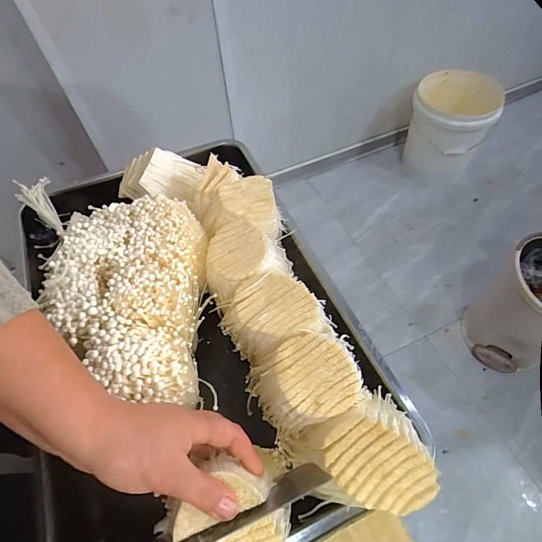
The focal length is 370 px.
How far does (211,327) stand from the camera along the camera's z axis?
51.5 cm

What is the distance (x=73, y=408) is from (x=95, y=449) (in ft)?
0.110

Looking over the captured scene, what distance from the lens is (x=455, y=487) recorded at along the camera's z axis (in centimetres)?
92.5

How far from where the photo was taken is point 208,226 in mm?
536

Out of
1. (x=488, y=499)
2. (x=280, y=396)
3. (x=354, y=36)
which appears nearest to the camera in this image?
(x=280, y=396)

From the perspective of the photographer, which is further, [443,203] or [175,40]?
[443,203]

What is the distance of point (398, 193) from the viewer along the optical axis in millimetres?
1465

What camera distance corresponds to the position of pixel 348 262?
1.301 meters

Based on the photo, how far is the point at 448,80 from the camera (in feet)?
4.513

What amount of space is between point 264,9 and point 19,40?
0.529 metres

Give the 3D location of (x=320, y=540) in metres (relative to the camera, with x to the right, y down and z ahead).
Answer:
(0.044, 0.241, 0.330)

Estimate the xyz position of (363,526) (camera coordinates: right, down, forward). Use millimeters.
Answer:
(83, 230, 333)

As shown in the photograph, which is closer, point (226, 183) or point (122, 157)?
point (226, 183)

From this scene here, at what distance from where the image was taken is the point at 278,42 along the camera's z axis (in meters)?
0.955

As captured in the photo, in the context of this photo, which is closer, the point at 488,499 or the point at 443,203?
the point at 488,499

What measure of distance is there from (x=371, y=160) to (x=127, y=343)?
148.8cm

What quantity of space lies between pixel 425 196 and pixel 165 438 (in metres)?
1.455

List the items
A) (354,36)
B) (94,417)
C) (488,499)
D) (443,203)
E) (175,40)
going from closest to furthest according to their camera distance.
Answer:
(94,417)
(175,40)
(488,499)
(354,36)
(443,203)

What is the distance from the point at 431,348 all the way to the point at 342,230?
0.516 metres

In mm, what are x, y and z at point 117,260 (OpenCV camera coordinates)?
(-171, -11, 410)

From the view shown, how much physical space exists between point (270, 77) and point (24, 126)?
0.691m

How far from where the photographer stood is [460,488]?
0.923m

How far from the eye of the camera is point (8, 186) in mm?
1088
